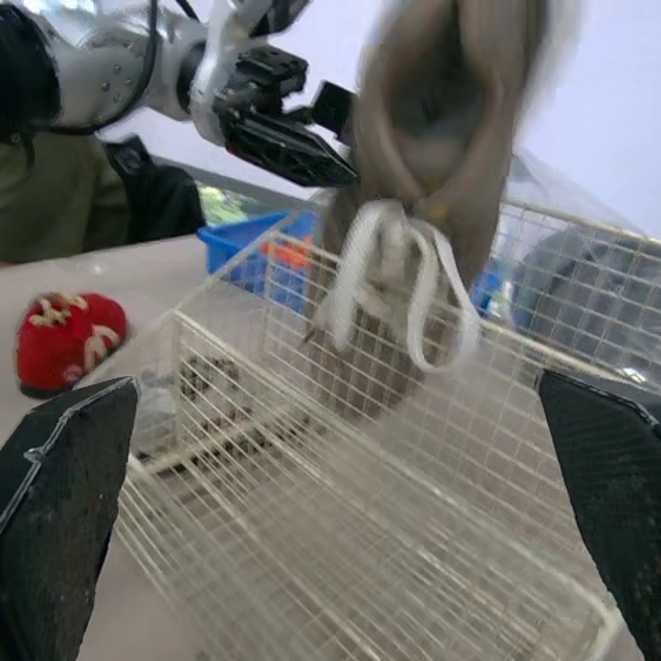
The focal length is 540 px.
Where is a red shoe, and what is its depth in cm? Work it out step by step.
Location: (69, 333)
Opposite edges: (17, 346), (120, 346)
Size in pixels = 120 - 17 = 103 px
Real size ≈ 8.7 cm
Depth = focal length * real size / size in pixels = 540 * 8.7 / 103 = 45.6 cm
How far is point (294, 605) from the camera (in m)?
0.291
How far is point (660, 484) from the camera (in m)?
0.067
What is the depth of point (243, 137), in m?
0.300
